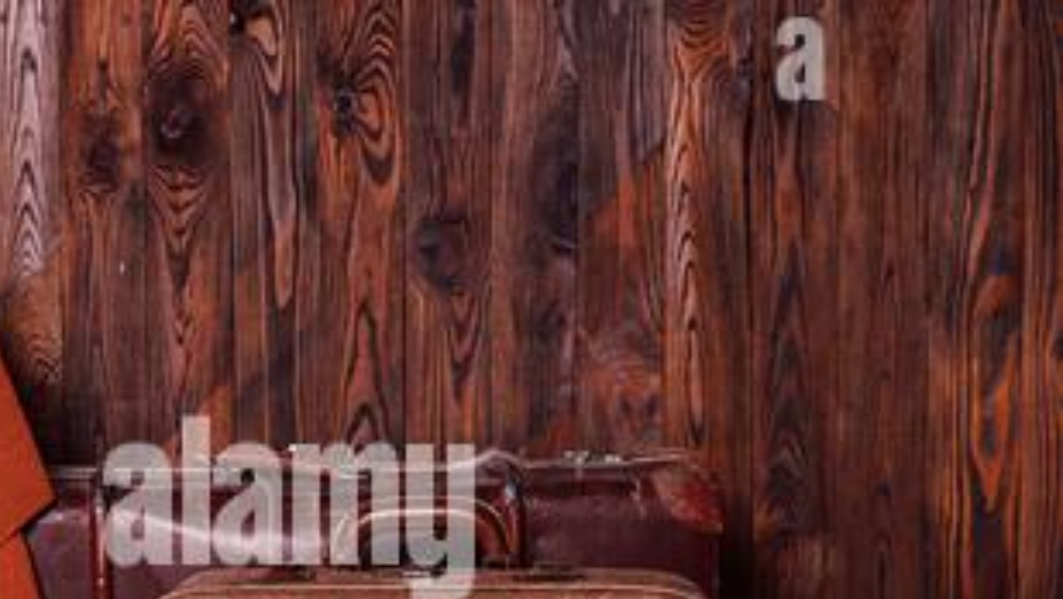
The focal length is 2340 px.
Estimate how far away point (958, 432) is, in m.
2.235
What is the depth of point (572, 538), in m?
1.951
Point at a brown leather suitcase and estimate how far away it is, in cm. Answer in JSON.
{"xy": [507, 494], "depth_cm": 194.6}
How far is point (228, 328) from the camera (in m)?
2.322
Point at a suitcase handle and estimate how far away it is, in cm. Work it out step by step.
Pixel: (438, 518)
Opposite edges: (335, 531), (514, 535)
Apparent span = √((514 - 335)² + (535 - 531)²) = 179 px
True span ≈ 14.8 cm
Distance from the camera = focal length × true span / apparent span = 2340 × 14.8 / 179 = 193.5 cm
